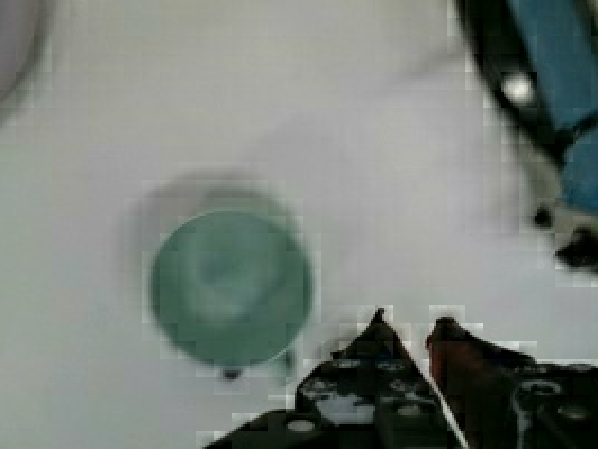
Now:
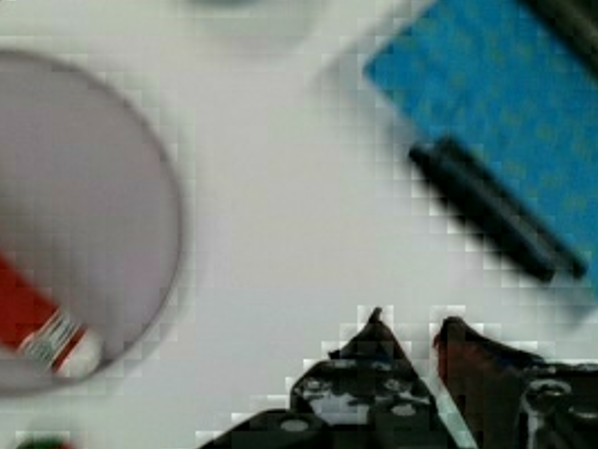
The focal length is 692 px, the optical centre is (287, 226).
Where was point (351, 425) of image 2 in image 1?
on the gripper
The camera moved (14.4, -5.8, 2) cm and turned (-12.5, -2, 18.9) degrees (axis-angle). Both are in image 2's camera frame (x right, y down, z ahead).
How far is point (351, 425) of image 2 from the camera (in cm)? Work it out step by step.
Match in image 1: it moves with the camera, so can't triangulate
Estimated depth ≈ 10.7 cm
